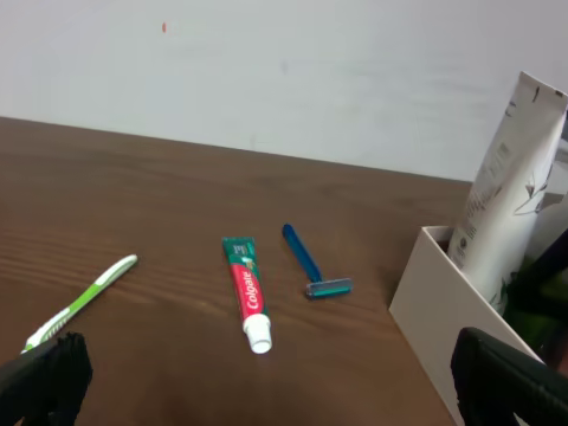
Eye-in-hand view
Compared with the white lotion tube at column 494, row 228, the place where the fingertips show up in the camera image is lower.
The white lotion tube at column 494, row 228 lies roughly 207 millimeters from the fingertips.
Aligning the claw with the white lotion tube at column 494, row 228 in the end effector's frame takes 146 millimeters to the right and 42 millimeters down.
